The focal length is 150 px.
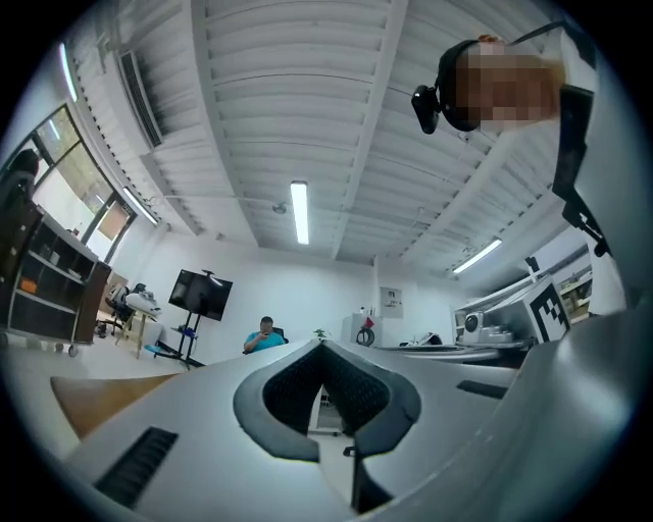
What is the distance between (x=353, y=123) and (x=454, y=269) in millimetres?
3240

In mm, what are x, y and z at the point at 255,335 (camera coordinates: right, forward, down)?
(-1074, 2038, 1172)

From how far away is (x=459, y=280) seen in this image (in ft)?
11.11

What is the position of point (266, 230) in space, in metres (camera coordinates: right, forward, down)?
(-1.272, 3.083, -0.572)

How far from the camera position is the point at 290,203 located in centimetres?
217.7

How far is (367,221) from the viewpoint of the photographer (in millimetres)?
2515

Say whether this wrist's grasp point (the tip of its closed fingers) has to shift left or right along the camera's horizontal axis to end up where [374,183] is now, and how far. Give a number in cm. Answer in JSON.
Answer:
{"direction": "right", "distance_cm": 62.6}

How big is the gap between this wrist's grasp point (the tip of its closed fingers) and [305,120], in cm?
194.4

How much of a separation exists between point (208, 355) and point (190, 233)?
3.07 metres

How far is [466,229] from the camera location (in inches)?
87.91

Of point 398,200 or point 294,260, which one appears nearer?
point 398,200

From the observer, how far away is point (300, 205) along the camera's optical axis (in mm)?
1843

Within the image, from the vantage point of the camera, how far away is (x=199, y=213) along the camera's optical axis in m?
2.79

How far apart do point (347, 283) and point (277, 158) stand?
2.52 metres

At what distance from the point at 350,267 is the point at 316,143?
2.44 meters

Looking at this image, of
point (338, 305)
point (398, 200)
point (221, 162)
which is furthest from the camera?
point (338, 305)

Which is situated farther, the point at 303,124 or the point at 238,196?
the point at 238,196

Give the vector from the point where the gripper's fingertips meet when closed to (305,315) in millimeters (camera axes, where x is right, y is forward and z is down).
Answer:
(-406, 2586, 1002)

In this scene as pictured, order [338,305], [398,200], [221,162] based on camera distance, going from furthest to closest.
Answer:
[338,305]
[398,200]
[221,162]

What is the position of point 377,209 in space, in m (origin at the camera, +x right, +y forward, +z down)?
(0.769, 2.259, -0.753)

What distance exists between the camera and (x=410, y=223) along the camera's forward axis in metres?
2.38

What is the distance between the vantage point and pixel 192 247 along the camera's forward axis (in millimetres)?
3097

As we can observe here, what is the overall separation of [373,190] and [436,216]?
1174mm

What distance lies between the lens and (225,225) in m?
3.07

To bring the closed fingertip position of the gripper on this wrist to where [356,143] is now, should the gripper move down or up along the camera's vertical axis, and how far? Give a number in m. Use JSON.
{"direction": "up", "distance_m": 1.339}

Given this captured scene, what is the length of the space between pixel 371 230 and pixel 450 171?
154.5 centimetres

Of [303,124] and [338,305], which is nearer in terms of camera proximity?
[303,124]
